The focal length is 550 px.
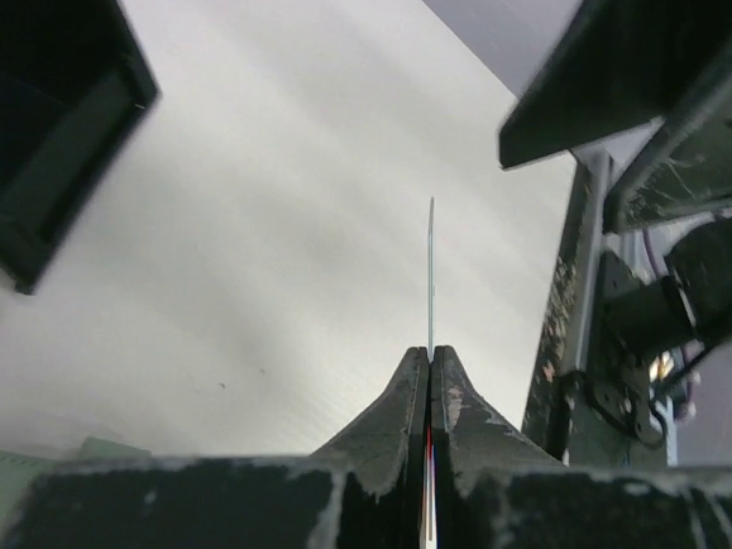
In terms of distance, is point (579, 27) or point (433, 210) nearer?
point (579, 27)

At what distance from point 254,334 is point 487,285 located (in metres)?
0.193

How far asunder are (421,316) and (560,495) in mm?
319

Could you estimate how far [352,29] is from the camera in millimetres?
467

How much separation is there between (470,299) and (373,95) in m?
0.181

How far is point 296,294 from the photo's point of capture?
0.993ft

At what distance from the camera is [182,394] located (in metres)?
0.244

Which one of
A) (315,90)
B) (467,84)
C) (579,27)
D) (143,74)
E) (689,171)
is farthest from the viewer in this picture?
(467,84)

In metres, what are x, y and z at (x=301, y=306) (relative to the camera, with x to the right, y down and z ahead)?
(-0.034, 0.018, 0.301)

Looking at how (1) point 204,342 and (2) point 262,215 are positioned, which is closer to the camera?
(1) point 204,342

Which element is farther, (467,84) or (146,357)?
(467,84)

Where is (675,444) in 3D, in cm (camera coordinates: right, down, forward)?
(26.6, 14.7, 43.4)

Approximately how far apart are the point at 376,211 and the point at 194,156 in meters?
0.119

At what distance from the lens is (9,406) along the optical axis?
211 mm

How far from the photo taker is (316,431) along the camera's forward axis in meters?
0.269

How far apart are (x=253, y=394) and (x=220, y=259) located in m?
0.071

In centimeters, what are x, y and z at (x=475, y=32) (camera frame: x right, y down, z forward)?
(12.4, -27.1, 60.4)

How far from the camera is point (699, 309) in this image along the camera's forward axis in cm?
37.3

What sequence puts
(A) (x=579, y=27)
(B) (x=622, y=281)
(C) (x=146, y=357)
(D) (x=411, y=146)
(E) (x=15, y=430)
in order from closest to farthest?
(A) (x=579, y=27) < (E) (x=15, y=430) < (C) (x=146, y=357) < (D) (x=411, y=146) < (B) (x=622, y=281)

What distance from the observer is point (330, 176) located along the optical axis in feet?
1.190

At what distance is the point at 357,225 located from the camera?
1.163 feet

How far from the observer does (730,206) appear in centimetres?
13.0

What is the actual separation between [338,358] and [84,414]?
119mm
